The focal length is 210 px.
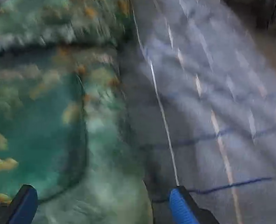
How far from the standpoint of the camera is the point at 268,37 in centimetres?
138.9

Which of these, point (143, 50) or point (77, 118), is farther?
point (143, 50)

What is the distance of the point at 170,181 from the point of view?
0.166 m

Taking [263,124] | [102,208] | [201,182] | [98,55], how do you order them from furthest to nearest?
[98,55], [263,124], [201,182], [102,208]

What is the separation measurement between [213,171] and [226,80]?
4.93 inches

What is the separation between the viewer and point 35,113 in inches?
6.94

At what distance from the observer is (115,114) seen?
172 mm

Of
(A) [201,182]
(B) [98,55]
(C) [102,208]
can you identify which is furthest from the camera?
(B) [98,55]

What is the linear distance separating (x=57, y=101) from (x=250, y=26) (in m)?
1.750

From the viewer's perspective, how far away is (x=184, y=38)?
297mm

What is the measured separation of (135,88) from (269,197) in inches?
6.89

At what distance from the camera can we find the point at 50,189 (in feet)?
0.429

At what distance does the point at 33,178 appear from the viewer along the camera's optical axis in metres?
0.136

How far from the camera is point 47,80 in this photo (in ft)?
0.674

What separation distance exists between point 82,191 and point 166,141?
0.092m

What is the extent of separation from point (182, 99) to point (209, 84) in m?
0.044

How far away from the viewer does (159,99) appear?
8.83 inches

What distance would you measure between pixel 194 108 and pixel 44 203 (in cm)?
16.8

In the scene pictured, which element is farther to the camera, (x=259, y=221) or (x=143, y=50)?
(x=143, y=50)

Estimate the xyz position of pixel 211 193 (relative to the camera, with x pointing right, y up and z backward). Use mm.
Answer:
(62, -64, -157)

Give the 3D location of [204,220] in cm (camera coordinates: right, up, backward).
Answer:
(3.1, -4.6, -8.2)

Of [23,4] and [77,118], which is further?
[23,4]

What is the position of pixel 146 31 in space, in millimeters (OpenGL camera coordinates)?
(17, 121, -304)
